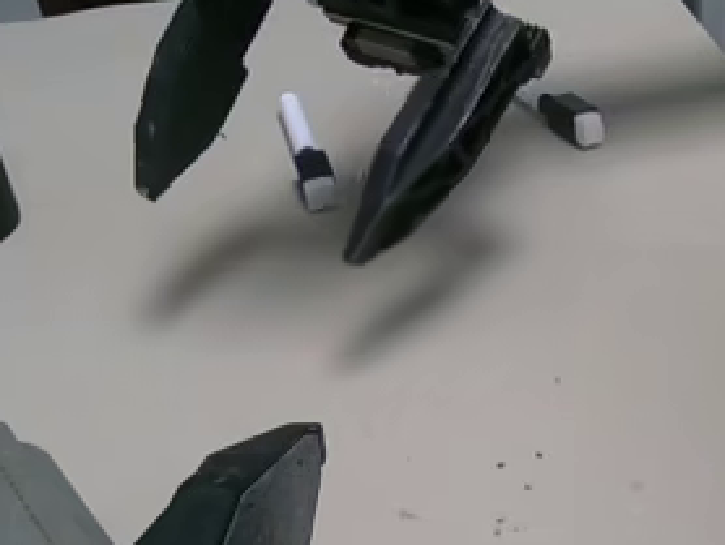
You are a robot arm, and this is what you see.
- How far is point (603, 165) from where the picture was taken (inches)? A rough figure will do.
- 15 in
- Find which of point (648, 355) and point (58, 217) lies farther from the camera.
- Point (58, 217)
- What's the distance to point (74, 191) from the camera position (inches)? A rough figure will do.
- 18 in
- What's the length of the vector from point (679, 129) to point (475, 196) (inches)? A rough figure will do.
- 4 in
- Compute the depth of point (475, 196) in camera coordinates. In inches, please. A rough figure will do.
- 15 in
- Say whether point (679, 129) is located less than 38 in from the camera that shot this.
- Yep
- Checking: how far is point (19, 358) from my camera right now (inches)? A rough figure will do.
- 13 in
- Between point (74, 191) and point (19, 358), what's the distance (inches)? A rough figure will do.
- 5 in
